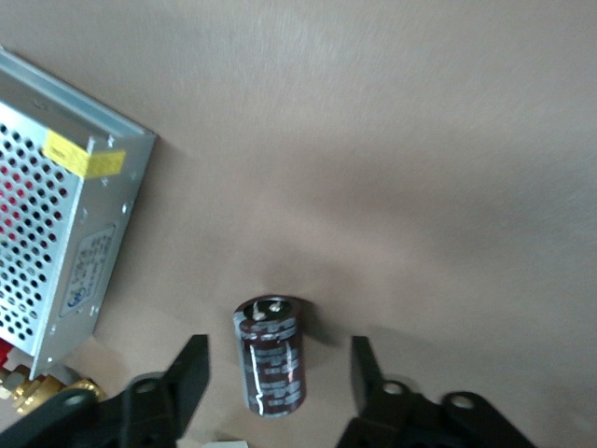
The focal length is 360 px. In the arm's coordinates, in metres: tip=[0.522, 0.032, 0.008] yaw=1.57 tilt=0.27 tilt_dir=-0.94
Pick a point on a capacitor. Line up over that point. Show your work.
Capacitor: at (271, 355)
Going straight down, the gripper lands at: (278, 364)
Gap right in the picture ≈ 0.001 m
Gap up in the picture ≈ 0.014 m
Picture right, in the arm's axes = (cos(yaw), sin(yaw)) = (cos(1.57), sin(1.57)) = (0.001, 1.000)
Picture up, in the arm's axes = (-sin(yaw), cos(yaw)) = (-1.000, 0.001)
Move = gap right × picture right + gap up × picture up = 0.001 × (0.001, 1.000) + 0.014 × (-1.000, 0.001) = (-0.014, 0.001) m
Target = tip + move = (0.522, 0.032) + (-0.014, 0.001) = (0.508, 0.033) m
Length of the move = √((-0.014)² + 0.001²) = 0.014 m
Lined up already (within 0.02 m)? 0.014 < 0.02, so yes
